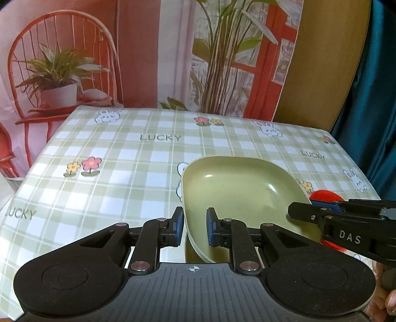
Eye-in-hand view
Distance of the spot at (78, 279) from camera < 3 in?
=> Yes.
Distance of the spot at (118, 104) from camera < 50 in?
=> Yes.
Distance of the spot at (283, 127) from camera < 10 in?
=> No.
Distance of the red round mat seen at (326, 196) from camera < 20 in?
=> Yes.
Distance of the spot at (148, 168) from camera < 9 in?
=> No.
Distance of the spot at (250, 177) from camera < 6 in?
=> No.
